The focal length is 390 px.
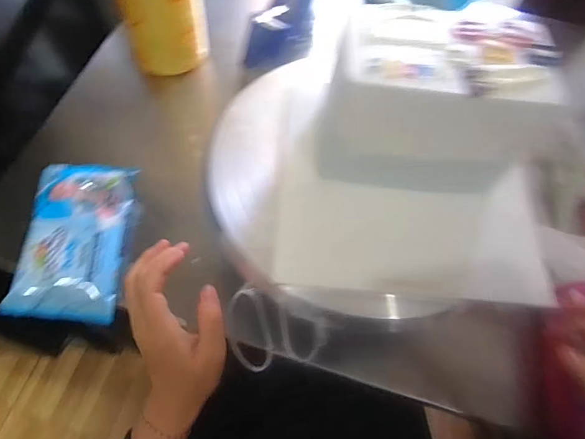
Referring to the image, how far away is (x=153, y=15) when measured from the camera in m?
0.501

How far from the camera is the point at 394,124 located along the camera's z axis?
32.8 cm

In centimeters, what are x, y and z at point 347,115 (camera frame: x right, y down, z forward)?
(4.4, -8.5, 32.9)

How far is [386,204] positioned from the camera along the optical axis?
34.7cm

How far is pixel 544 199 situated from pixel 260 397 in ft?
1.571

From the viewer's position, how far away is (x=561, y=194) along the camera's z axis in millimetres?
525

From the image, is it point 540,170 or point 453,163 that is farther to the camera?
point 540,170

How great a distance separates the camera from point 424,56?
0.269 m

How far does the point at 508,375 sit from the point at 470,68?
1.070 ft

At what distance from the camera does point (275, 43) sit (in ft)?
1.704

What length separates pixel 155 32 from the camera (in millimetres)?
523

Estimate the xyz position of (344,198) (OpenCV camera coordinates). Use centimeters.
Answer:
(4.5, -1.9, 34.9)

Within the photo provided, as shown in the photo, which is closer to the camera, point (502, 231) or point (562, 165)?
point (502, 231)

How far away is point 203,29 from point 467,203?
17.60 inches

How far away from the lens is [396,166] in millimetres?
339

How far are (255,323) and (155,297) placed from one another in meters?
0.173

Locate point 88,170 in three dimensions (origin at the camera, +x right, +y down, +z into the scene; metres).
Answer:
(-0.241, -0.058, 0.453)

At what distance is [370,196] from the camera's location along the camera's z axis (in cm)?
34.8

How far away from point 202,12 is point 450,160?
1.383 feet

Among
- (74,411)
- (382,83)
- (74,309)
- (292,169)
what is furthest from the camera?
(74,411)

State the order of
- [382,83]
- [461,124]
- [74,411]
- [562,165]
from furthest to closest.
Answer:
[74,411], [562,165], [461,124], [382,83]

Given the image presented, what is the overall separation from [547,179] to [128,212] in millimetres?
544

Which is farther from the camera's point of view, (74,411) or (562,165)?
(74,411)
